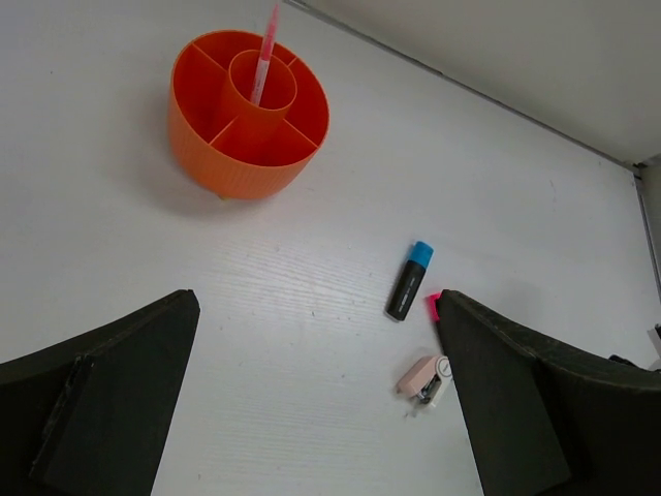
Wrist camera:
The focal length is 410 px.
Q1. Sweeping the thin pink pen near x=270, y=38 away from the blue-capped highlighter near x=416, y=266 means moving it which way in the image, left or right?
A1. left

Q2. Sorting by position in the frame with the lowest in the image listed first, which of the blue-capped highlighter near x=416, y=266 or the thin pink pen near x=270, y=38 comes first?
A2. the blue-capped highlighter

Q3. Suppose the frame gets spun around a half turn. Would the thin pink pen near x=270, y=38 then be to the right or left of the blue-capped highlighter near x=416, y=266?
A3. right

